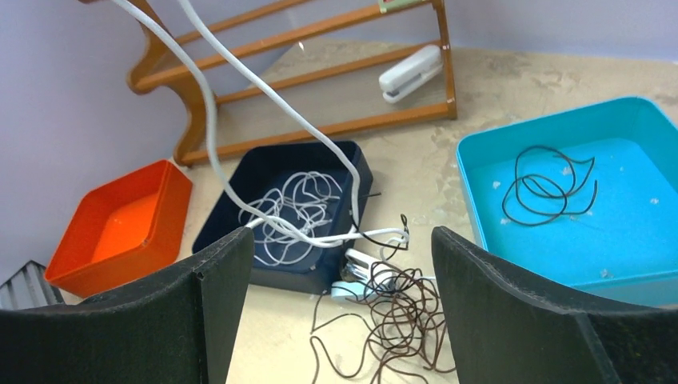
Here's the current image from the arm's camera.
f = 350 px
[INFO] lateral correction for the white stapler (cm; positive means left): -9.7
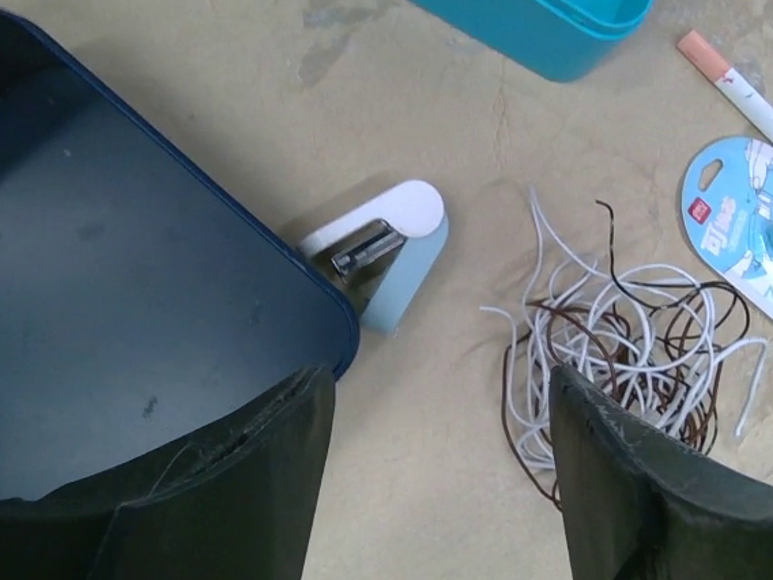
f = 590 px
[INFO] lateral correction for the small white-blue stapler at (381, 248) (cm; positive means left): 3.1
